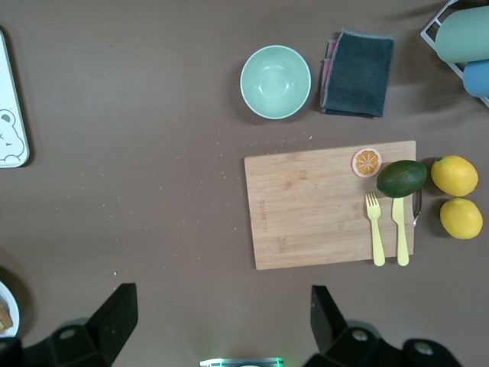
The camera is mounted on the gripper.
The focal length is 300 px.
[request] Does the yellow knife @ (398, 202) lie within pixel columns width / 2 to width?
[reply] Yes
[request] If the yellow knife @ (398, 202) were shoved to the right across the picture, would it head toward the middle or the edge?
[reply] The edge
